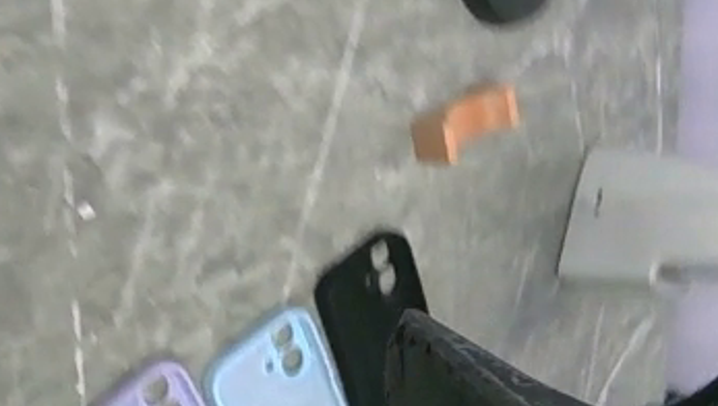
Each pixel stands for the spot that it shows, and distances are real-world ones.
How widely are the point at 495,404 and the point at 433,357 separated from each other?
2.3 centimetres

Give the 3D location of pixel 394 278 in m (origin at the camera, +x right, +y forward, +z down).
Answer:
(0.019, 0.571, 0.047)

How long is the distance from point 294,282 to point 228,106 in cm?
11.1

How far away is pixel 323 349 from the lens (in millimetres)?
528

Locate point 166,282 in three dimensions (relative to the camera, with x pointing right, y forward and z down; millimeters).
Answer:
(-97, 441, 40)

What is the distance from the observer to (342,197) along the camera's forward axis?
1.743 ft

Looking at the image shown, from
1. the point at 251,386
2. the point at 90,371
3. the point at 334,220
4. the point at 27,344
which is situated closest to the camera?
the point at 27,344

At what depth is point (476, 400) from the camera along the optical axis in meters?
0.110

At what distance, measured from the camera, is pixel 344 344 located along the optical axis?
0.539 metres

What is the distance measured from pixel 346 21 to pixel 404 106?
0.234 feet

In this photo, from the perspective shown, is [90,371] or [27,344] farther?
[90,371]

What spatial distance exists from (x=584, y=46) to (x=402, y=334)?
601 millimetres

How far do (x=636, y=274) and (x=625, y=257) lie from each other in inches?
0.55

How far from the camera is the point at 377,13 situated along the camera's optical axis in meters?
0.538

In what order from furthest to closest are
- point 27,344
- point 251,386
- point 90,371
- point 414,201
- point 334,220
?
point 414,201, point 334,220, point 251,386, point 90,371, point 27,344

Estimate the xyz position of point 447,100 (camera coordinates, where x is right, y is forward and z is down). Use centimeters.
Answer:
(5.3, 59.7, -6.5)

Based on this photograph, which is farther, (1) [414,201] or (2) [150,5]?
(1) [414,201]

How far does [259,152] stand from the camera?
480 millimetres

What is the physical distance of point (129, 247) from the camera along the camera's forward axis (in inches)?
16.62

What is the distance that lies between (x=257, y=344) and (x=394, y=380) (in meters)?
0.351

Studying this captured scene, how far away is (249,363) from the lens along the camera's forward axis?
485 mm

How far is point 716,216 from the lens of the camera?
2.192 ft
